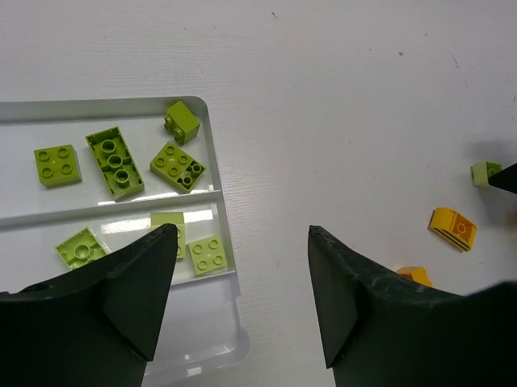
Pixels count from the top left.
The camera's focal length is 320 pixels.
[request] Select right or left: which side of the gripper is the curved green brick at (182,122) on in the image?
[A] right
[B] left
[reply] [B]
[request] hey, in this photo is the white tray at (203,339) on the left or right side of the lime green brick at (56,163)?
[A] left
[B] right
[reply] [B]
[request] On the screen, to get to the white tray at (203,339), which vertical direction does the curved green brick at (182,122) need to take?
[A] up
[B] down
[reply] [B]
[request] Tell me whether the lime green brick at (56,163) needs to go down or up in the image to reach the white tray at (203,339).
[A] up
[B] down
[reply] [B]
